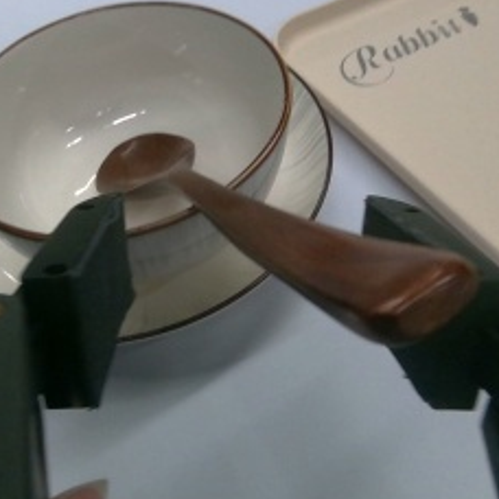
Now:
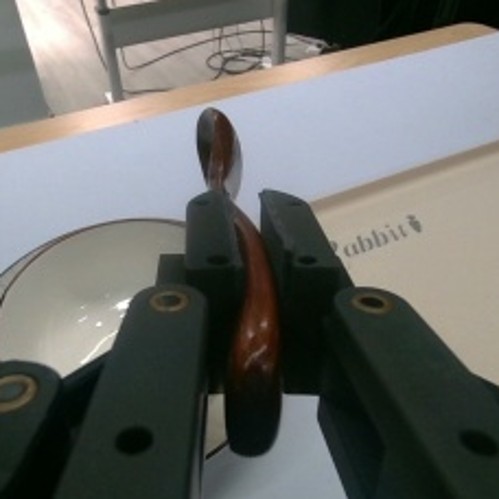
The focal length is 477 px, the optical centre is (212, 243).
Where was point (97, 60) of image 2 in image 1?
out of view
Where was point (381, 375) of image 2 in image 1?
on the gripper
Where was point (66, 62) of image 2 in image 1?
out of view
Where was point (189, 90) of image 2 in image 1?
out of view
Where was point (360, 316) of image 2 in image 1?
on the gripper
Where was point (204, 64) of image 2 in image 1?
out of view
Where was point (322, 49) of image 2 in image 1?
out of view
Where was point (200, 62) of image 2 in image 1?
out of view
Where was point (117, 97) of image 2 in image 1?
out of view
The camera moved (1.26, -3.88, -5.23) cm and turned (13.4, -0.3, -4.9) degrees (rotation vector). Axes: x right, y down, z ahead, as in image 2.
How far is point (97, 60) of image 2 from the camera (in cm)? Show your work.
Match in image 1: out of view, so can't triangulate
Depth by eye ≈ 247.0 cm
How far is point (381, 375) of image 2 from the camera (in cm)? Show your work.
Match in image 1: it moves with the camera, so can't triangulate
Depth by eye ≈ 6.1 cm
